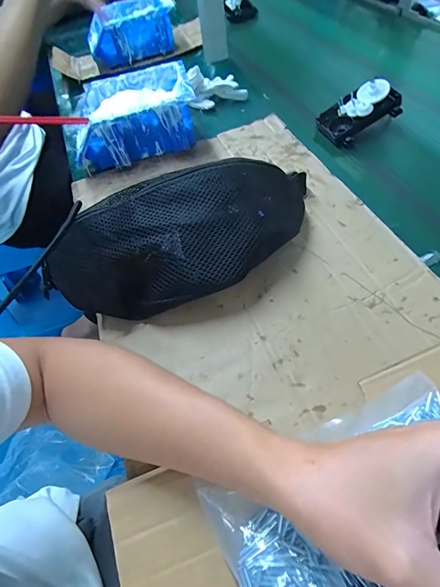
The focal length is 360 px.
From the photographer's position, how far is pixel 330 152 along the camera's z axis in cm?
52.3

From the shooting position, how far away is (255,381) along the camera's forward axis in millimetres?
311

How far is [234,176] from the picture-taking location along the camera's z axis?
34.0 centimetres

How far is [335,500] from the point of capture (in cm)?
16.7

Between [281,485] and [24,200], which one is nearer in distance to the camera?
[281,485]

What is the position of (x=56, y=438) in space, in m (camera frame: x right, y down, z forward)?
(-0.473, 0.420, 1.034)

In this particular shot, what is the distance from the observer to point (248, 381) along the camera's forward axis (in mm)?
312

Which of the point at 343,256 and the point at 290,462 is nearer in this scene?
the point at 290,462

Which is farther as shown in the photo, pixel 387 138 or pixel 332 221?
pixel 387 138

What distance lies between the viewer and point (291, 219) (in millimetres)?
361

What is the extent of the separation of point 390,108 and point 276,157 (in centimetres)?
16.7

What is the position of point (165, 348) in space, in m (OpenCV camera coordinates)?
(-0.052, 0.054, 0.345)

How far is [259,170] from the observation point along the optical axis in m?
0.355

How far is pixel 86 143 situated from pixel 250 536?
489 millimetres

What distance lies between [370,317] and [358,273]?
52 mm

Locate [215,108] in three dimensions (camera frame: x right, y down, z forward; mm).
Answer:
(-8, -315, 609)

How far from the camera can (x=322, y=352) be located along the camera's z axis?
12.61 inches

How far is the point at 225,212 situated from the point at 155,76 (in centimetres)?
33.4

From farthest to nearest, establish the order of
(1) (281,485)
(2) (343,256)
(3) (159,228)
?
(2) (343,256) > (3) (159,228) > (1) (281,485)

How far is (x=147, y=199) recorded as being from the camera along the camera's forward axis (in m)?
0.336

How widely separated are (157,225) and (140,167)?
0.770ft

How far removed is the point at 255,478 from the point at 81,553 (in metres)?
0.258

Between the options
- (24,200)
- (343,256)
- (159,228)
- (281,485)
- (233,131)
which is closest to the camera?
(281,485)
